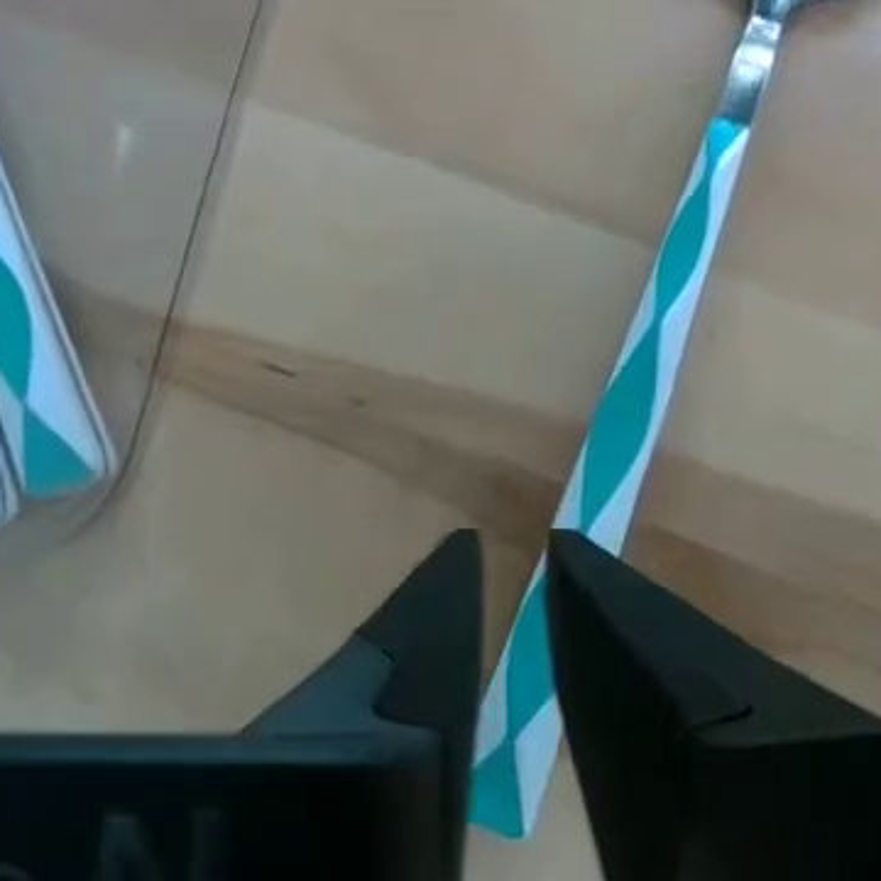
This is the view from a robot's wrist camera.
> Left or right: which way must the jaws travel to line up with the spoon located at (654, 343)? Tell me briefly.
Right!
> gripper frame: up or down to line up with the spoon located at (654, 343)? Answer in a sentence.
Move the gripper up.
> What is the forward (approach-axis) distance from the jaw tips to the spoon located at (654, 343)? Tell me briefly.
3.3 centimetres ahead.
